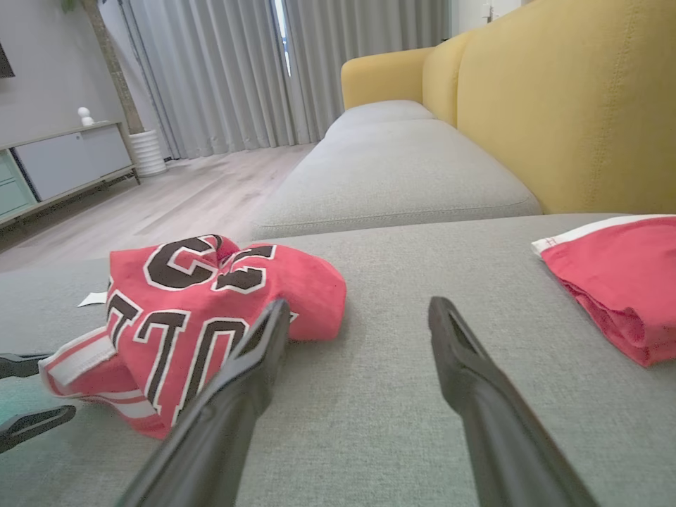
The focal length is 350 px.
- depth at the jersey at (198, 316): 0.19 metres.
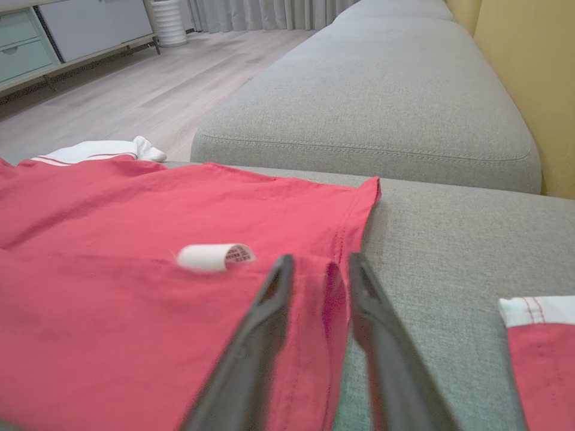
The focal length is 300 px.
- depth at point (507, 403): 0.11 metres.
